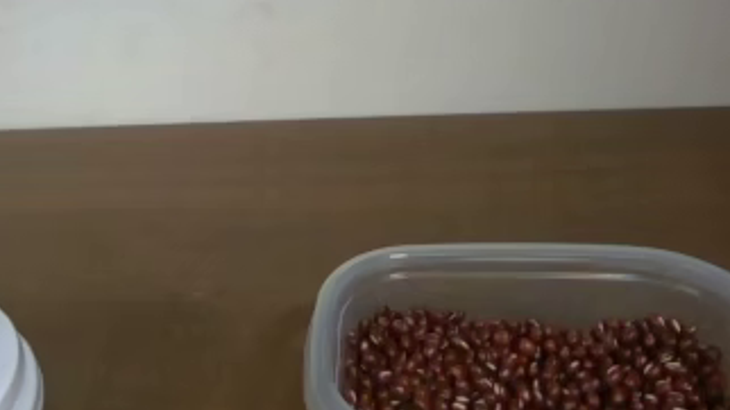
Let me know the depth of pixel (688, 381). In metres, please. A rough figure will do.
Maybe 0.30 metres.
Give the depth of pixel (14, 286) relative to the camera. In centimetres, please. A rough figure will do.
Approximately 42 centimetres.
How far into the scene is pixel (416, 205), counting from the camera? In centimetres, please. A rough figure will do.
Pixel (416, 205) sits about 50 centimetres away.
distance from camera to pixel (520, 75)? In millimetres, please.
Around 621 millimetres.
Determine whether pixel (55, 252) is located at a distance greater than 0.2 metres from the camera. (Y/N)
Y
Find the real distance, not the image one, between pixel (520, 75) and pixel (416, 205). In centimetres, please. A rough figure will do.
Around 18 centimetres.
